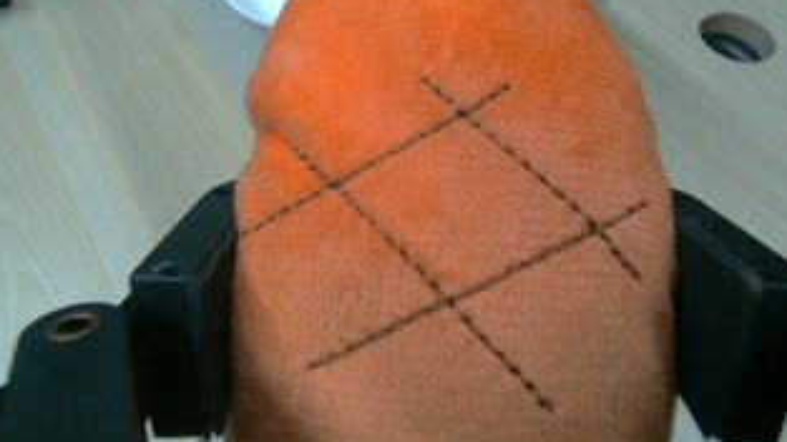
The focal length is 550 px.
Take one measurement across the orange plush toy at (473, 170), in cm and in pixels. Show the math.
True span ~ 6.1 cm
Opposite edges: (245, 170), (662, 170)
Apparent span = 662 - 245 = 417 px
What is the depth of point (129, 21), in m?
0.388
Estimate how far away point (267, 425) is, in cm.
7.0
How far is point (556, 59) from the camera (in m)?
0.076
